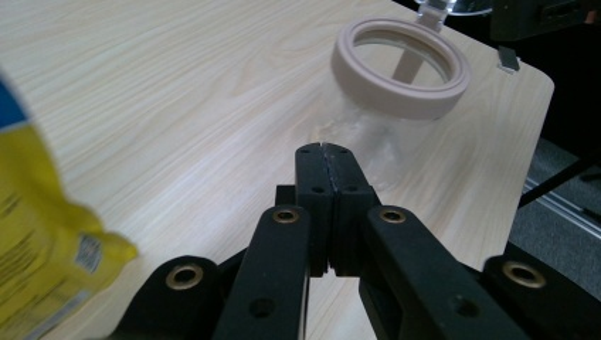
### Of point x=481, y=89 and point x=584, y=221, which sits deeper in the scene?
Point x=584, y=221.

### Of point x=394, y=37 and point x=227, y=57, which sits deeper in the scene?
Point x=227, y=57.

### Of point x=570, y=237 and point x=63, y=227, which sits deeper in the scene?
Point x=570, y=237.

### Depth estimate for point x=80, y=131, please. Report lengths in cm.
22.5 cm.

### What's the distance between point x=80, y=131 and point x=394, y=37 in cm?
23.5 cm.

